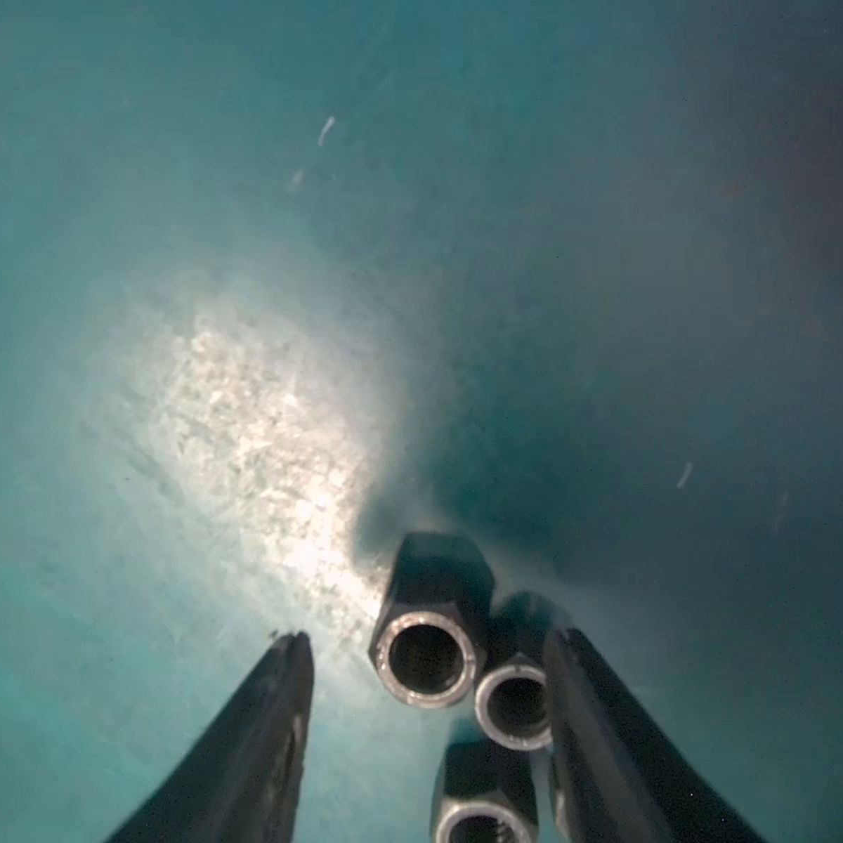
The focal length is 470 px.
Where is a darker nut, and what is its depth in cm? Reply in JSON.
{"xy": [429, 654], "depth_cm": 10.6}
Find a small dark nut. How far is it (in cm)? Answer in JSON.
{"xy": [485, 788], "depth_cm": 11.1}
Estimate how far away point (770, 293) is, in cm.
9.4
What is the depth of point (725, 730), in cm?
11.3
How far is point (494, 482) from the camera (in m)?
0.107
